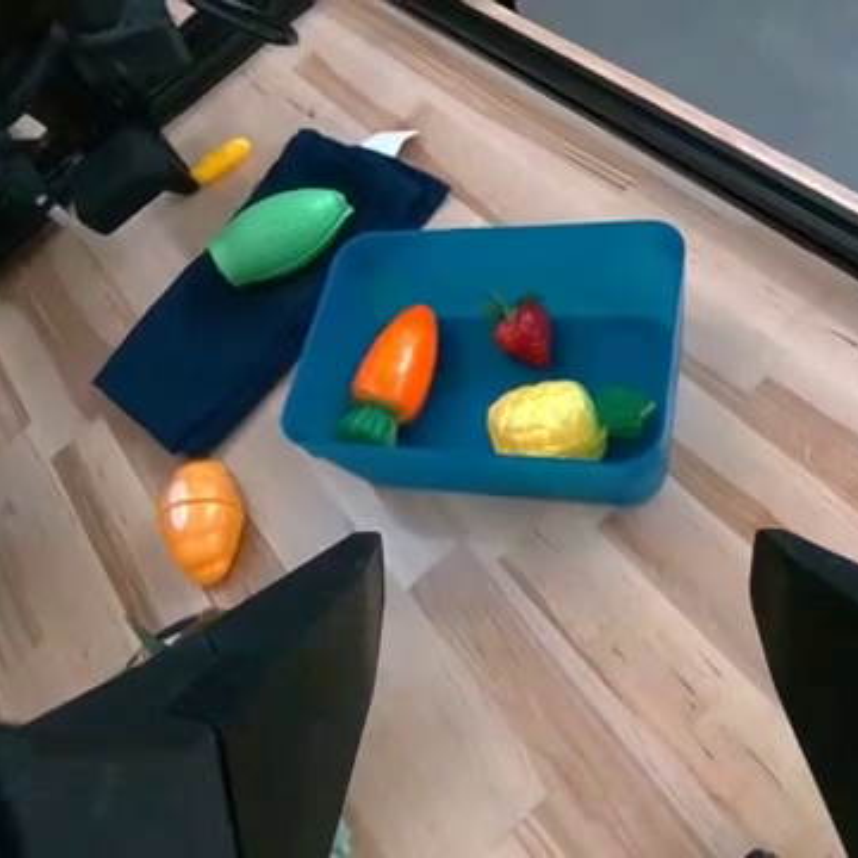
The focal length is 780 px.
1. If I want to set a napkin beside the carrot located at (399,370) on the side away from the lemon located at (546,423), which side of the carrot located at (399,370) is that in the image, right or left?
left
2. Is it false or true that the carrot located at (399,370) lies on the side of the lemon located at (546,423) opposite the left?
false
